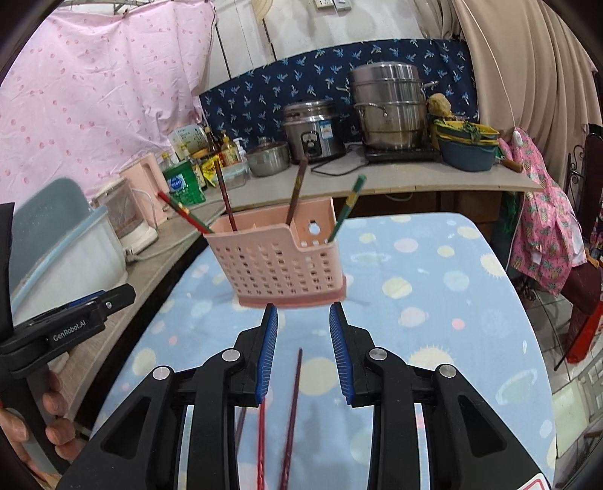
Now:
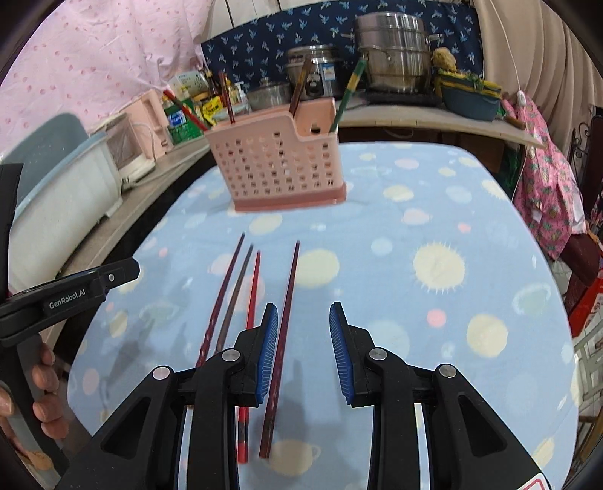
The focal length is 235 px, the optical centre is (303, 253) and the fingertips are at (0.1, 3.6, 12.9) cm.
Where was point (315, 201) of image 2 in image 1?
[316, 301]
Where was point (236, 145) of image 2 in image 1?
[237, 251]
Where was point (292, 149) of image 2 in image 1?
[292, 258]
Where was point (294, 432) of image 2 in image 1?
out of view
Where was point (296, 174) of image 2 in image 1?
[296, 279]
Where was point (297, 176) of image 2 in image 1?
[298, 281]
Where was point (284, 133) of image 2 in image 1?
[283, 244]
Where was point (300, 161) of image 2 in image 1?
[300, 269]
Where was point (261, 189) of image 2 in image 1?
[263, 290]
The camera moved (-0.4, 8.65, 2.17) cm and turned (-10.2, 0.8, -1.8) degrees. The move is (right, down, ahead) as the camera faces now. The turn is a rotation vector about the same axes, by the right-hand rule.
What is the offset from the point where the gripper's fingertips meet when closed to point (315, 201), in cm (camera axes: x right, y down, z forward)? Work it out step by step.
In image 1: (316, 301)
Lens distortion: small
With the camera's turn undone = (316, 301) rotated by (10.2, -0.8, 1.8) degrees = (312, 259)
Shift in y = 259 − 201 = 58 px
Pixels from centre = 259 − 253 = 6 px
Depth = (focal length × move down − pixels from centre × move ahead) ÷ shift = (235 × 8.65 − 6 × 2.17) ÷ 58 = (2032.75 − 13.02) ÷ 58 = 2019.73 ÷ 58 = 34.8 cm
Right of the camera ≈ 1.8 cm
Down from the camera ≈ -7.9 cm
Offset = (right, down, depth) − fingertips = (1.8, -7.9, 34.8) − (0.1, 3.6, 12.9) = (1.7, -11.5, 21.9) cm
Would the fingertips close on that exact spot? no
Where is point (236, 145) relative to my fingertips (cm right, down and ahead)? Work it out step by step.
In image 1: (237, 251)
Lens distortion: too large to triangulate
Estimated depth ≈ 28.8 cm
Right of the camera ≈ -9.1 cm
Down from the camera ≈ -14.8 cm
Offset = (right, down, depth) − fingertips = (-9.1, -14.8, 28.8) − (0.1, 3.6, 12.9) = (-9.2, -18.4, 15.9) cm
Would the fingertips close on that exact spot? no
